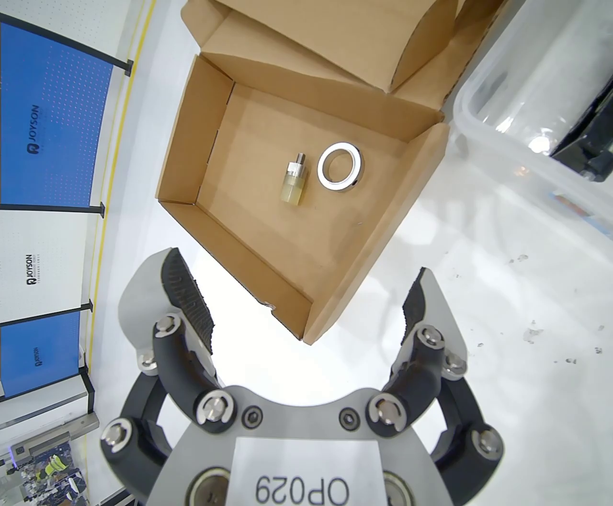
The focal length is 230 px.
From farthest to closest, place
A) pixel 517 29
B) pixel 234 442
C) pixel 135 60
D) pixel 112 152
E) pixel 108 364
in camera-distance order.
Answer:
pixel 108 364, pixel 112 152, pixel 135 60, pixel 517 29, pixel 234 442

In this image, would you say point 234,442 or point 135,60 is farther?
point 135,60

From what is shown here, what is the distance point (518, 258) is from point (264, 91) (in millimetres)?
341

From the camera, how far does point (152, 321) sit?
8.5 centimetres

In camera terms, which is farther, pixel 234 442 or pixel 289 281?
pixel 289 281

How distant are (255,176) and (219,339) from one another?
0.926 feet

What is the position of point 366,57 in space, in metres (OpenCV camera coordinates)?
(0.056, -0.151, 0.169)

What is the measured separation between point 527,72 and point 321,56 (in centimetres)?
16.7

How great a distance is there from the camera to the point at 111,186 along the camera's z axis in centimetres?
193.6

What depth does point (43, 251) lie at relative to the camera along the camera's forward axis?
1.93 m

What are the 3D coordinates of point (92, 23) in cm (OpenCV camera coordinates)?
(-130.3, -148.5, 126.8)

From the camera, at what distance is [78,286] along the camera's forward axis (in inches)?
93.49

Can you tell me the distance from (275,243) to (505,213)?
0.787ft

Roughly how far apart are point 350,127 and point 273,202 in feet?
0.42

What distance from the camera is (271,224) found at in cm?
31.3

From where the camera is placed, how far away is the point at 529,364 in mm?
179

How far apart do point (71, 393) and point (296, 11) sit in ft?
14.45

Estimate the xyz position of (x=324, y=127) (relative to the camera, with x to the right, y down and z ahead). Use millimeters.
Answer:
(35, -147, 262)

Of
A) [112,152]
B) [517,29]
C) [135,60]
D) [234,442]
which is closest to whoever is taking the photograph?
[234,442]

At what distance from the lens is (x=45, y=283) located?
2096 millimetres

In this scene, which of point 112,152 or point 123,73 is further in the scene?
point 112,152

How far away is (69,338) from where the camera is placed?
2.59m

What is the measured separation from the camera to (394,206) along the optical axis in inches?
6.85
